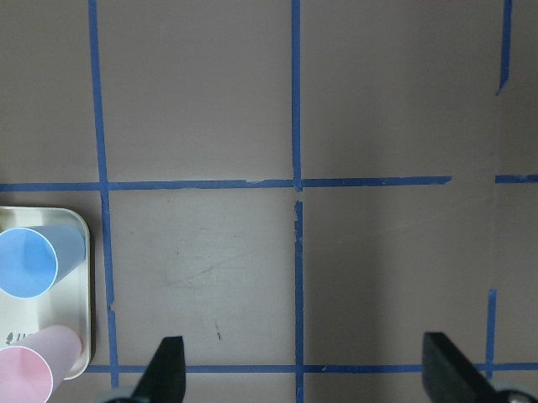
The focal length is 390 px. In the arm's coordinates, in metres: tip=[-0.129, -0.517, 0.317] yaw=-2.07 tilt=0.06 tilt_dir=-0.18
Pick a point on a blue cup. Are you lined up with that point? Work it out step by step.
Blue cup: pixel (38, 255)
Where the gripper would land: (288, 233)
Gap right in the picture ≈ -0.305 m
Gap up in the picture ≈ -0.019 m
Picture right, in the arm's axes = (cos(yaw), sin(yaw)) = (cos(-2.07), sin(-2.07)) = (-0.479, -0.878)
Picture up, in the arm's axes = (-sin(yaw), cos(yaw)) = (0.878, -0.479)
Move = gap right × picture right + gap up × picture up = -0.305 × (-0.479, -0.878) + (-0.019) × (0.878, -0.479) = (0.129, 0.277) m
Goal = tip + move = (-0.129, -0.517) + (0.129, 0.277) = (0.000, -0.240) m
Length of the move = √(0.129² + 0.277²) = 0.306 m
Lined up (within 0.02 m)? 0.306 ≥ 0.02, so no
